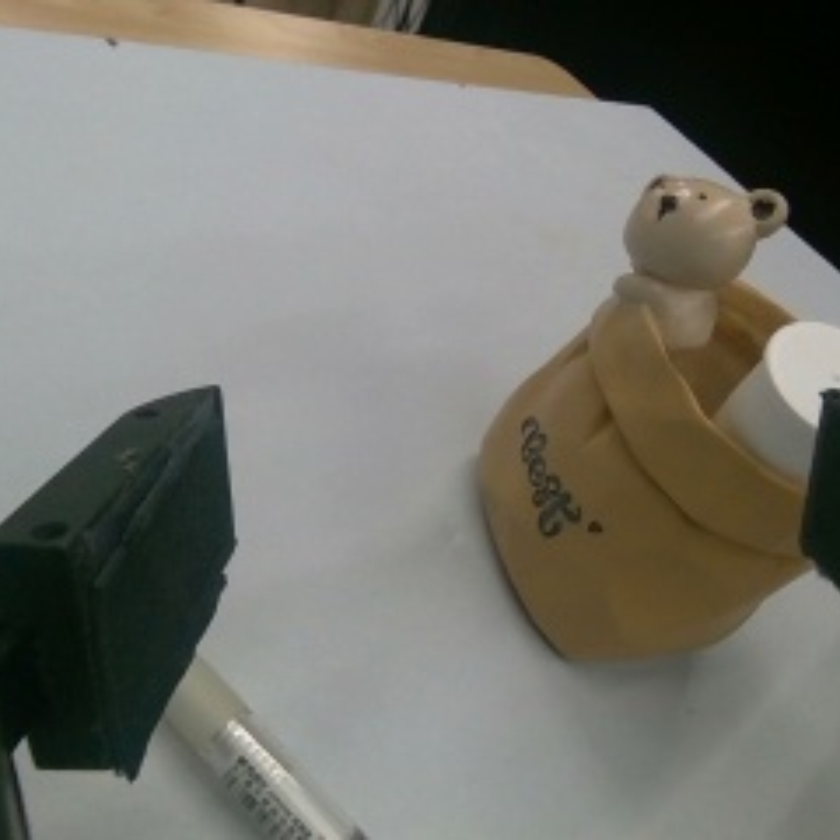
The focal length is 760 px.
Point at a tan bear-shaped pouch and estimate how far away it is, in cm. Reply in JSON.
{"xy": [645, 519], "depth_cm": 16.0}
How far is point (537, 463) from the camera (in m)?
0.184
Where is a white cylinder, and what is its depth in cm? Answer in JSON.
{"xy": [820, 358], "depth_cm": 13.8}
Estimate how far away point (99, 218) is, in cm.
23.3
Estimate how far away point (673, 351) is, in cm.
16.7
